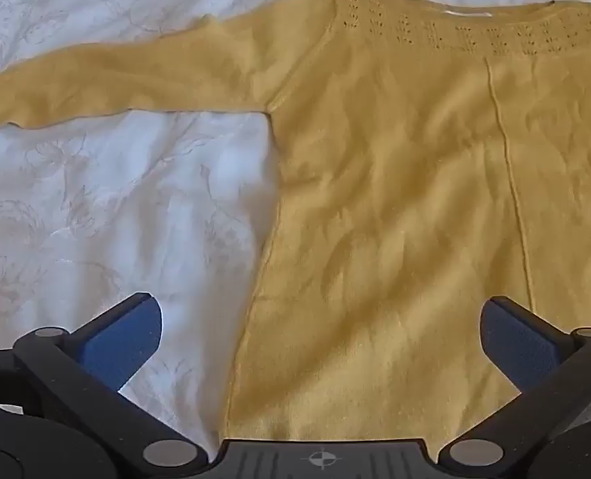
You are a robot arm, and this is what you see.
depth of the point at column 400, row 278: 35.4 centimetres.
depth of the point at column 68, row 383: 8.1 centimetres.
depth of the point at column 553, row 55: 43.9 centimetres.
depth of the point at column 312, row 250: 37.0 centimetres.
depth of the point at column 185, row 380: 33.2 centimetres.
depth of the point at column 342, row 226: 37.7 centimetres.
